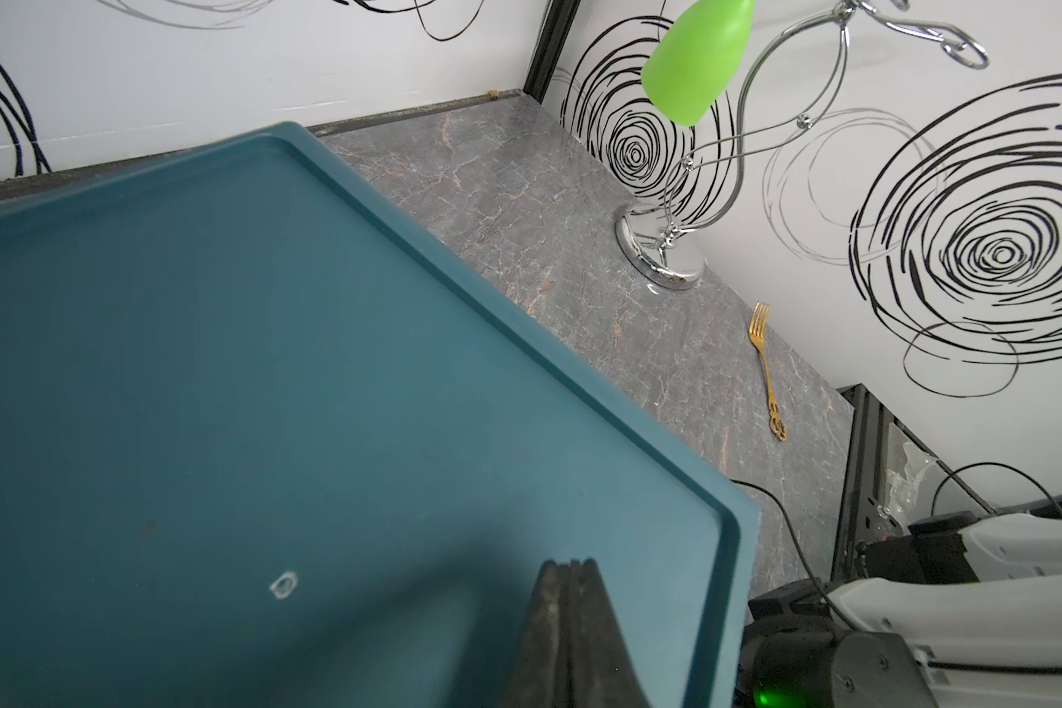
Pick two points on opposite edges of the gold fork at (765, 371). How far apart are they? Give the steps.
Real size ≈ 19.0 cm
Endpoints: (756, 304), (775, 435)
Apparent size = √((775 − 756)² + (435 − 304)²) = 132 px
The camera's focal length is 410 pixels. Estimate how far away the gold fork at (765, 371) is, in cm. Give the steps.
Depth = focal length × real size / apparent size = 410 × 19.0 / 132 = 59.0 cm
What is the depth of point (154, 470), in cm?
8.6
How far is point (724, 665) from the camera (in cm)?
10.7
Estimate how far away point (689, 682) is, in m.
0.106
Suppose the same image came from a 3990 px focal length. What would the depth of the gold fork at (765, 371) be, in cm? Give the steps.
Depth = focal length × real size / apparent size = 3990 × 19.0 / 132 = 574.3 cm
